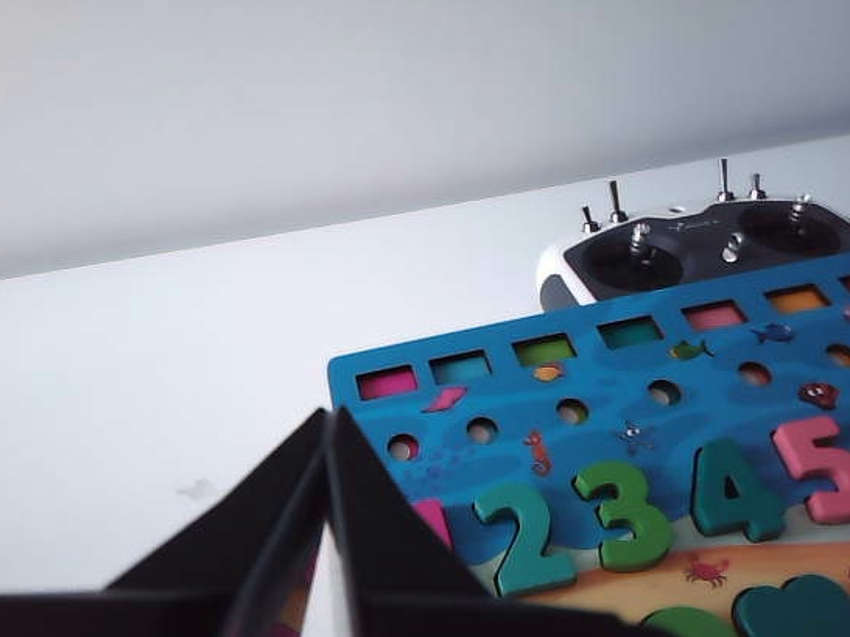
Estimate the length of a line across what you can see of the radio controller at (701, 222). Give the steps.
Real span ≈ 15.5 cm
Edge pixels: (544, 254), (811, 200)
Apparent span = sqrt((811 - 544)^2 + (254 - 200)^2) = 272 px
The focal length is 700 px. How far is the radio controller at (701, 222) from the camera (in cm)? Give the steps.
Distance from the camera = focal length * real span / apparent span = 700 * 15.5 / 272 = 39.9 cm
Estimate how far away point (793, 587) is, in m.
0.233
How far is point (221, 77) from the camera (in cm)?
50.2
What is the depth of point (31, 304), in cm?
51.1
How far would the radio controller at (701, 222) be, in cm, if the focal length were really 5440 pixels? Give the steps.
Distance from the camera = focal length * real span / apparent span = 5440 * 15.5 / 272 = 310.0 cm
